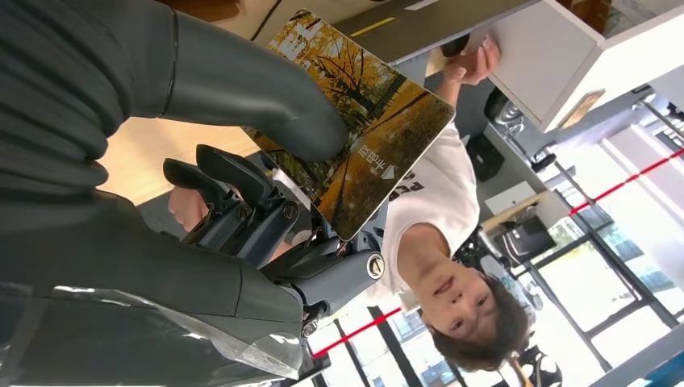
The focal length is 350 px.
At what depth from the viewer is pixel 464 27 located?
14.49 inches

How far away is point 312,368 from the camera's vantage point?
10.057ft

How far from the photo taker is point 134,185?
2.033 ft

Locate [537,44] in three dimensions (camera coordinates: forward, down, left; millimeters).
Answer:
(610, -271, -348)

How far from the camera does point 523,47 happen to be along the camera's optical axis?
0.642 m

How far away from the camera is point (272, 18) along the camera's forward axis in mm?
494

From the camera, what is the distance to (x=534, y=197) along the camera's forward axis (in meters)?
2.874

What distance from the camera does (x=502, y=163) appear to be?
10.413ft

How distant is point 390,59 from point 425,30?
77mm

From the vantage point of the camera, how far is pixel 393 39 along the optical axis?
40.0cm

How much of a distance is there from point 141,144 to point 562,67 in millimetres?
714

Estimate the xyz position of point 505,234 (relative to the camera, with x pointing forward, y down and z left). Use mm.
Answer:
(3141, 333, -1487)

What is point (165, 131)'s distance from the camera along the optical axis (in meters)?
0.566

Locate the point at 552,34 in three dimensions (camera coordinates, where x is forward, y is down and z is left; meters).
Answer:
(0.573, -0.272, -0.353)
